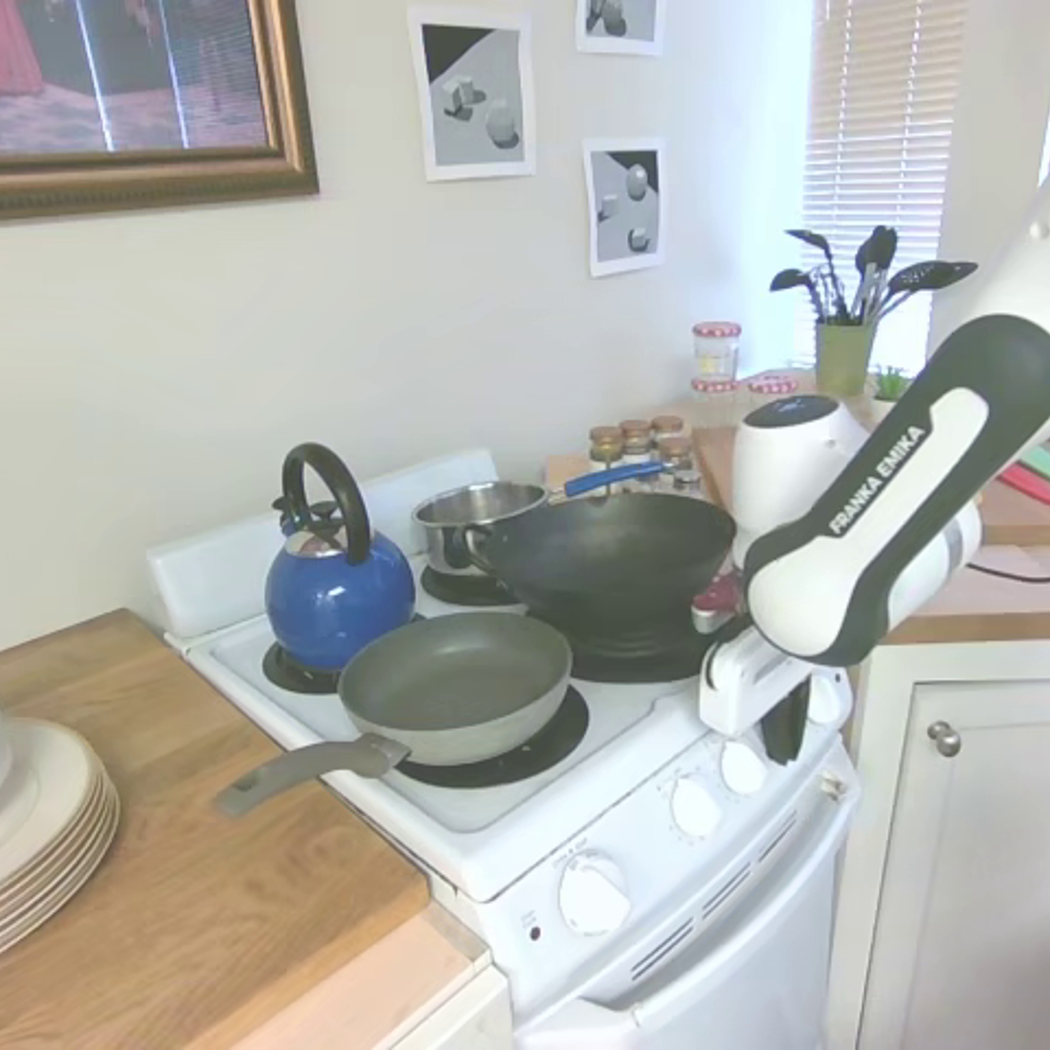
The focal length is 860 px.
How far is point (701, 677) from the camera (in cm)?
69.3
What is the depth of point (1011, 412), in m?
0.419
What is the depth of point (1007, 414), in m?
0.421
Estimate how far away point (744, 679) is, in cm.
67.5
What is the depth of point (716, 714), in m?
0.691
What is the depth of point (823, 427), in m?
0.603
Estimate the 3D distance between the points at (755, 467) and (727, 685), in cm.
17.4
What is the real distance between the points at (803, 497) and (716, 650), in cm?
13.6
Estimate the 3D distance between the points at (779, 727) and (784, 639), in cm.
24.4
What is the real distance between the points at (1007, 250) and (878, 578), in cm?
18.5
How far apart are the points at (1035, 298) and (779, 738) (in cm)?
47.0
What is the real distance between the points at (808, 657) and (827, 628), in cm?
3.1
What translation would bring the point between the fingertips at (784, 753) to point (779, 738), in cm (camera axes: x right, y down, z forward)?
-1.3, -2.1, -2.6
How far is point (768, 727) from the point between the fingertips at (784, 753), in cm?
4.3
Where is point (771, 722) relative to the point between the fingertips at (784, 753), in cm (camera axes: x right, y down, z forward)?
-2.2, -3.5, -3.0
